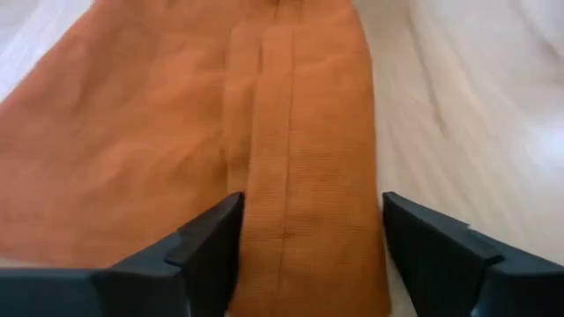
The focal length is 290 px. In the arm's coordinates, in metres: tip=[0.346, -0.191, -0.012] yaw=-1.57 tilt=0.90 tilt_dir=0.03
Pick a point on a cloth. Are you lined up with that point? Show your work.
Cloth: at (192, 100)
Where the gripper would land if lowered vertically: (310, 211)
Offset right in the picture ≈ -0.056 m
Offset up in the picture ≈ 0.060 m
Picture right, in the arm's axes = (cos(yaw), sin(yaw)) = (cos(-1.57), sin(-1.57)) = (0.001, -1.000)
Picture up, in the arm's axes = (-sin(yaw), cos(yaw)) = (1.000, 0.001)
Move = offset right · picture right + offset up · picture up = -0.056 · (0.001, -1.000) + 0.060 · (1.000, 0.001) = (0.060, 0.056) m
New position = tip + move = (0.346, -0.191) + (0.060, 0.056) = (0.406, -0.135) m
Distance to move = √(0.060² + 0.056²) = 0.082 m
Lined up (within 0.02 m)? 0.082 ≥ 0.02, so no
